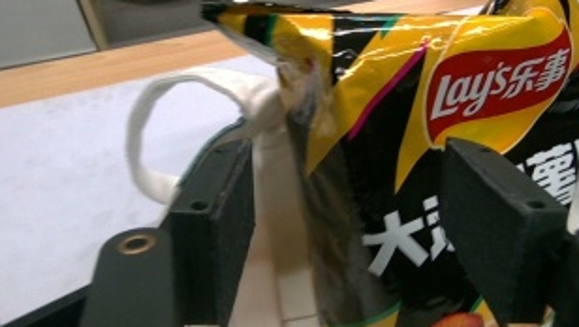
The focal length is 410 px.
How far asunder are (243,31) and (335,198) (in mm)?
60

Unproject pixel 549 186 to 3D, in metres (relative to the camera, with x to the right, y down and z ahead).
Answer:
(0.099, 0.009, 0.150)

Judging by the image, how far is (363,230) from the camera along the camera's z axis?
5.24 inches

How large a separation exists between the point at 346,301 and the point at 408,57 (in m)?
0.091

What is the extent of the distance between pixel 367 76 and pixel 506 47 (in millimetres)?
48

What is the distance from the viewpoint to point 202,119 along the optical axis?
0.355 meters

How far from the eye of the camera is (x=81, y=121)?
1.156 ft

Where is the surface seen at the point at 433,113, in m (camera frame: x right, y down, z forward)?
(0.045, -0.016, 0.125)

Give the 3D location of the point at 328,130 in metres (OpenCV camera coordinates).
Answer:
(0.012, -0.010, 0.123)

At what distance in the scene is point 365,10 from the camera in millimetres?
525

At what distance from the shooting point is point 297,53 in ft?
0.332

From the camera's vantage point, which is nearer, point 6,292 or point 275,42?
point 275,42

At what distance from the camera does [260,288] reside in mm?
241

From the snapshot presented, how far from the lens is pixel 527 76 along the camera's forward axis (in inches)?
5.12

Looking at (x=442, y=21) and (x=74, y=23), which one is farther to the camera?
(x=74, y=23)

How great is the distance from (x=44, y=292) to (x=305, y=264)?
0.514 ft

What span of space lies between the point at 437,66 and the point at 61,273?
0.823 ft

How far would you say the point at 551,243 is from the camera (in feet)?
0.225

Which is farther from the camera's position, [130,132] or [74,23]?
[74,23]

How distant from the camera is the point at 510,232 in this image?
0.234 feet

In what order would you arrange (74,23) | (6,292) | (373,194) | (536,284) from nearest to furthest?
(536,284) → (373,194) → (6,292) → (74,23)

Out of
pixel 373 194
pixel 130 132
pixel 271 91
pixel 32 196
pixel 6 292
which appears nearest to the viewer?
pixel 373 194

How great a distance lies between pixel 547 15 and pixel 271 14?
9.1 cm
